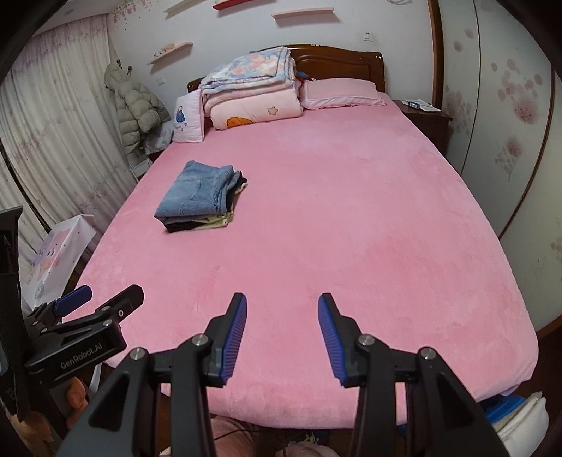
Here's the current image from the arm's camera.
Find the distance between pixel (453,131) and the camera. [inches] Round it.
53 inches
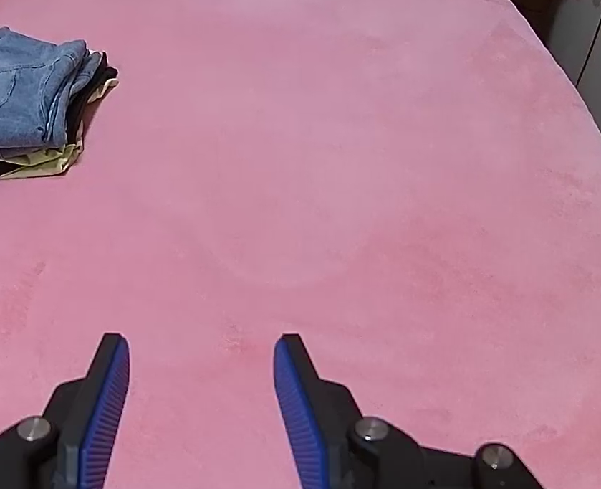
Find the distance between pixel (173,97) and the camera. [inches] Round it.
26 inches
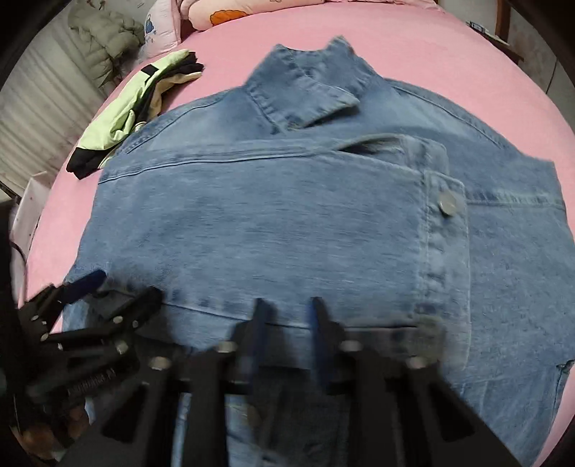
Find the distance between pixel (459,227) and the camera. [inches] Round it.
5 inches
